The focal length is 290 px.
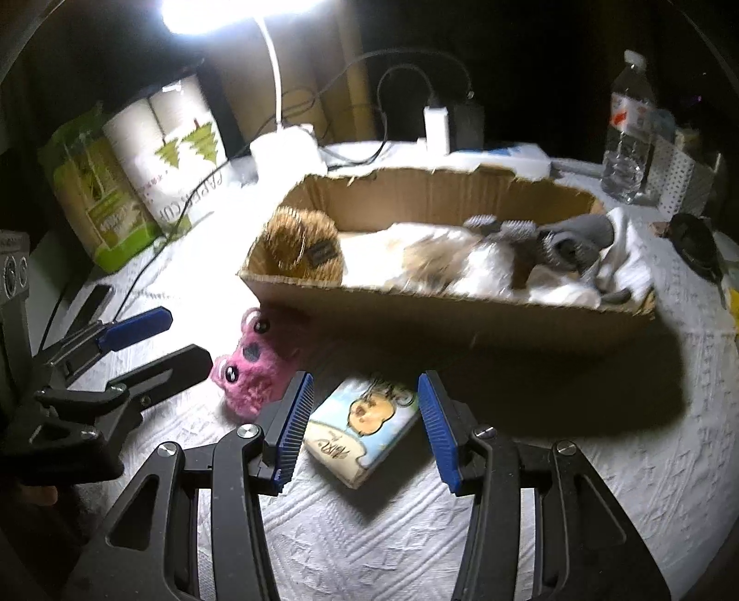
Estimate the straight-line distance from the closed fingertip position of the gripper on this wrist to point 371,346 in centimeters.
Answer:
6.3

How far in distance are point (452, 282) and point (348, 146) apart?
1.110ft

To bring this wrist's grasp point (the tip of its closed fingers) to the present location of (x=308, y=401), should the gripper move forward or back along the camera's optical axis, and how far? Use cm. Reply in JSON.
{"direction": "back", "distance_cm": 2.1}

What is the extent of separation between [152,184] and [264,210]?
166 millimetres

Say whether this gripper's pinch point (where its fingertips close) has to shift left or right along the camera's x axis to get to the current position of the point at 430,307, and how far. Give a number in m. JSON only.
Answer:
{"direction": "right", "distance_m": 0.030}

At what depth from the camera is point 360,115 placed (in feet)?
1.594

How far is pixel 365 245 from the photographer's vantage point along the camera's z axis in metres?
0.251

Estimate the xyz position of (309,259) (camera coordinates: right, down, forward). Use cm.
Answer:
(-3.9, -3.0, 19.5)

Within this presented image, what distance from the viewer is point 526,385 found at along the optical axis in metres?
0.157

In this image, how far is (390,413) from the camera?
0.139 metres

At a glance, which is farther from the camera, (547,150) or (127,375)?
(547,150)

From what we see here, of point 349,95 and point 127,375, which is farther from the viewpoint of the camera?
point 349,95

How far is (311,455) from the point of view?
15.3 centimetres

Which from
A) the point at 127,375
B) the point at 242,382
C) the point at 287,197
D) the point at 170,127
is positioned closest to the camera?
the point at 127,375

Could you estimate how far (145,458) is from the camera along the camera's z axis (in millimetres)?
151

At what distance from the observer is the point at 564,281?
0.160m

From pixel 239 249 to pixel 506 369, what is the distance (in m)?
0.283

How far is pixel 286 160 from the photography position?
340mm

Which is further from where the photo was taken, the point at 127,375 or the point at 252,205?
the point at 252,205

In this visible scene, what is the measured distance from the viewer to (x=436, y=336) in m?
0.165

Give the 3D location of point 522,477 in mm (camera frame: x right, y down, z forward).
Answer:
(45, 51, 62)

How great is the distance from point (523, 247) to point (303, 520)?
22.7 centimetres

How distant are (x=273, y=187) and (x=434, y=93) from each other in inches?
9.89

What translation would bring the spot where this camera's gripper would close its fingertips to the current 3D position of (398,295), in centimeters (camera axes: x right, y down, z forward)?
(1.4, -4.0, 0.4)

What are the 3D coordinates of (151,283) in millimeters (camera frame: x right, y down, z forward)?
(-270, -24, 283)

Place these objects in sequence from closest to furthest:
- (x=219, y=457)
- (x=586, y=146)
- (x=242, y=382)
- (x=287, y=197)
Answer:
(x=219, y=457) < (x=242, y=382) < (x=287, y=197) < (x=586, y=146)

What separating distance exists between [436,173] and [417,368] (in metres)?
0.150
